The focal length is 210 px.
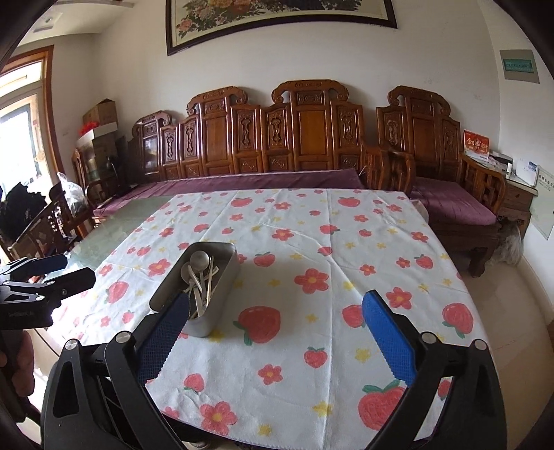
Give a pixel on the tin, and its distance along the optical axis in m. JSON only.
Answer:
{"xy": [221, 294], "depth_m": 0.371}

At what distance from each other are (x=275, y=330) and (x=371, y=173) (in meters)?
0.984

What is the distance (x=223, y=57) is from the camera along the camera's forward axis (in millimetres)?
1169

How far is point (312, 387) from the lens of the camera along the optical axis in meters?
0.239

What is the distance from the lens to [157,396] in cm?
22.0

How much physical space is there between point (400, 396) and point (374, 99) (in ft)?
5.197

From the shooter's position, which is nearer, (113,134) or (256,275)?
(256,275)

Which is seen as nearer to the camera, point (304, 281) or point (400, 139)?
point (304, 281)

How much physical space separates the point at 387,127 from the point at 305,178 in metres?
0.701

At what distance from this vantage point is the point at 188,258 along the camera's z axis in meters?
0.459

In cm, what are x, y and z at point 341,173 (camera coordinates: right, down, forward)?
(40.9, -37.3, 125.7)

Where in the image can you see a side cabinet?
(519,193)

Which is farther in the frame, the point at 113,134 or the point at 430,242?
the point at 113,134

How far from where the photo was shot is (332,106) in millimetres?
1203

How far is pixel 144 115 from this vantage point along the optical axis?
4.927ft

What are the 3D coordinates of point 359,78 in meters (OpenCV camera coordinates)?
(0.578, -1.066, 1.095)

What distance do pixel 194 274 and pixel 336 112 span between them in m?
1.329

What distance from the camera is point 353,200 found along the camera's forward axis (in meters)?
0.708

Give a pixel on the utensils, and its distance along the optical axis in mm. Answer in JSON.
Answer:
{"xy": [203, 277], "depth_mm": 421}

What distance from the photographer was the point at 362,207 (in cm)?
66.0
